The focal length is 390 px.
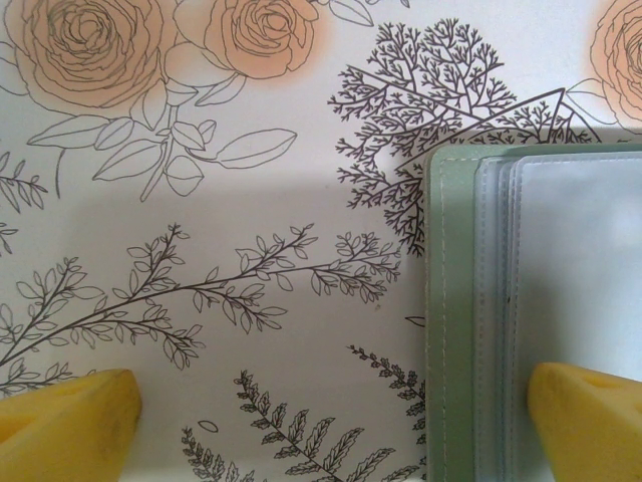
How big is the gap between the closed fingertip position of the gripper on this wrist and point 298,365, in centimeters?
1.0

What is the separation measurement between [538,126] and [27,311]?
137 mm

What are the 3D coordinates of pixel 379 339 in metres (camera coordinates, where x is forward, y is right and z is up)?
(0.100, 0.014, -0.025)

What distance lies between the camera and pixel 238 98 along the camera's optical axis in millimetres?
97

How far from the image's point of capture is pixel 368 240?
0.325 ft

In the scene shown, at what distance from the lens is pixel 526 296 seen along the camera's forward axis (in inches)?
3.55

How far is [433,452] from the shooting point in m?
0.097

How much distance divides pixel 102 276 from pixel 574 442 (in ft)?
0.361

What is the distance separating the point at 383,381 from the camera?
0.328ft

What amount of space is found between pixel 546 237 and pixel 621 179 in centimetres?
2.1

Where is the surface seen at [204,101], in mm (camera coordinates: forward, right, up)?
(96, -30, 35)

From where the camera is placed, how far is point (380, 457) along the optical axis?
0.328 ft

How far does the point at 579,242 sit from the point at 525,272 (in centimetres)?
1.4

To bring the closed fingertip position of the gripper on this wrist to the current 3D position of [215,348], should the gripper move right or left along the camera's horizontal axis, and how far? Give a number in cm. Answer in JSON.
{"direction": "left", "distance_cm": 2.9}

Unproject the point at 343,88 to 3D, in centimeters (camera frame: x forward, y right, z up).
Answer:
(9.8, 0.5, 3.9)

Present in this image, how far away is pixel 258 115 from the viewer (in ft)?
0.319

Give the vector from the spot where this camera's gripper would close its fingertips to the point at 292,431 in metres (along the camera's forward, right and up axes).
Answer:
(0.005, -0.010, -0.014)

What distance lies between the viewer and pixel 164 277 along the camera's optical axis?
3.78 inches

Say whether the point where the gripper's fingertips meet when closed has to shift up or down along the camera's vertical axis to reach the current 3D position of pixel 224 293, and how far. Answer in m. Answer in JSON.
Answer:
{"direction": "up", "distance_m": 0.021}

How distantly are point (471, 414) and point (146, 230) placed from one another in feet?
0.296

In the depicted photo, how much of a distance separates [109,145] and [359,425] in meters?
0.094

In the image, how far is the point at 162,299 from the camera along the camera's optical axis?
0.096 m
